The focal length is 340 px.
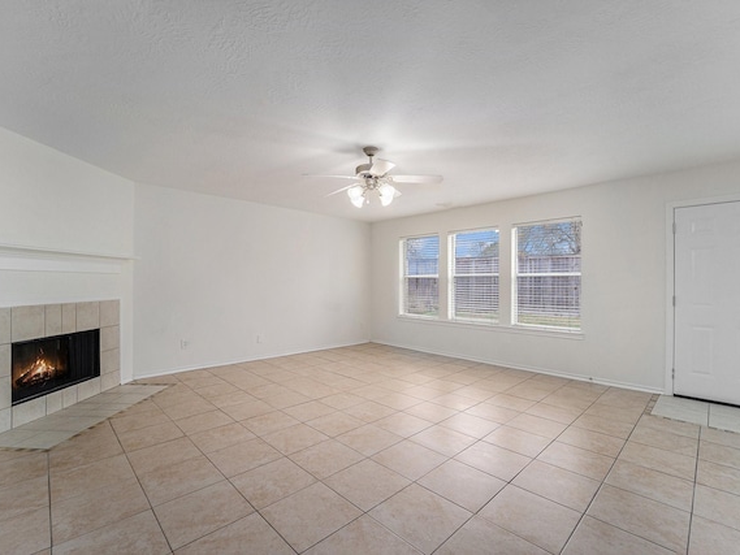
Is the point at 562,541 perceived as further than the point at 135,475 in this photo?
No

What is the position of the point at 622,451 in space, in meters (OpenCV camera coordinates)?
(1.91, 1.32, 2.61)

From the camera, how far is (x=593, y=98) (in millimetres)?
2313

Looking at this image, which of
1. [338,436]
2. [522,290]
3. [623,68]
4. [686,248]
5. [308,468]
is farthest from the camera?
[522,290]

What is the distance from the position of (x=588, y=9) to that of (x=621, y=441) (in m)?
2.99

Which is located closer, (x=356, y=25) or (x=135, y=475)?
(x=356, y=25)

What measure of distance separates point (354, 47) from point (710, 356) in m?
4.56

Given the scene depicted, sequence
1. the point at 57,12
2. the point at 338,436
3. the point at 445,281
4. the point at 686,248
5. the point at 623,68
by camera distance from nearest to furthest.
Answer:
the point at 57,12 → the point at 623,68 → the point at 338,436 → the point at 686,248 → the point at 445,281

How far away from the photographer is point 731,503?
78.9 inches

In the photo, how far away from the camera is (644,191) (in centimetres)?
399

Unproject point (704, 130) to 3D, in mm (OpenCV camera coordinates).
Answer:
(2706, -1190, 2792)

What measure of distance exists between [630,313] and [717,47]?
3.10 m

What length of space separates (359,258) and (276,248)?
6.15 feet

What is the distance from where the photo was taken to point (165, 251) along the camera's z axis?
4633 millimetres

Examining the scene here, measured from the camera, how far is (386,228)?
691 centimetres

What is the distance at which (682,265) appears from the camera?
3761 mm

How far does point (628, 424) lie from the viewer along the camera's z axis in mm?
3094

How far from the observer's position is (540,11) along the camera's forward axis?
157 centimetres

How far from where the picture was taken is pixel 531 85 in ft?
7.06

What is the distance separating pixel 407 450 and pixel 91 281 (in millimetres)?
3802

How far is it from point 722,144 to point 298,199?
4717 mm

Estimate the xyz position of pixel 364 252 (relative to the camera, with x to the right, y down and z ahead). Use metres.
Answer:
(-0.11, -0.51, 7.14)

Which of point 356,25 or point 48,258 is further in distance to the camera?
point 48,258
